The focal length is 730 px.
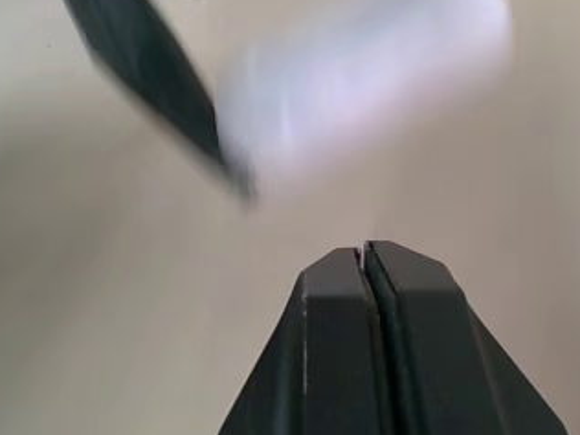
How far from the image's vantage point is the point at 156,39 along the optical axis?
0.142 m

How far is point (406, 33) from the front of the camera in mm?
124

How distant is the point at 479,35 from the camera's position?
0.412ft

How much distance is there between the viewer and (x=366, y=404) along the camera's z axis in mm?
63

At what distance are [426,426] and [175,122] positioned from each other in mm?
92

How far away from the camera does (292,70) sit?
0.127 m

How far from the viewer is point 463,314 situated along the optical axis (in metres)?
0.073

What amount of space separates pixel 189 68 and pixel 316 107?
30 mm

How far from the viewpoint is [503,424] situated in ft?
0.203

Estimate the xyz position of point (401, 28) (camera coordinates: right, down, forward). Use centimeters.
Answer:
(1.9, -3.3, 12.4)

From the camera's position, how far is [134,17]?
0.143 m

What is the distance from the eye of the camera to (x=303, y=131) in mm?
129

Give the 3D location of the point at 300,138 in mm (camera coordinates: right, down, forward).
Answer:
(2, -14, 130)

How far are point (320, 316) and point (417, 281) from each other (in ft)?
0.039

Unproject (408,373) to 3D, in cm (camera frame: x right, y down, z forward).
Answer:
(1.1, 1.4, 6.5)
